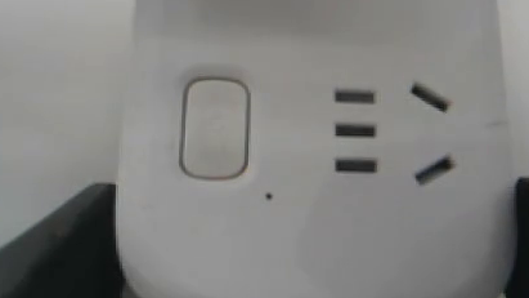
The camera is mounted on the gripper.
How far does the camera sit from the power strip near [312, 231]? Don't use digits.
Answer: Ten centimetres.
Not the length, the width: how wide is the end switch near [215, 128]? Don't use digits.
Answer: One centimetre.
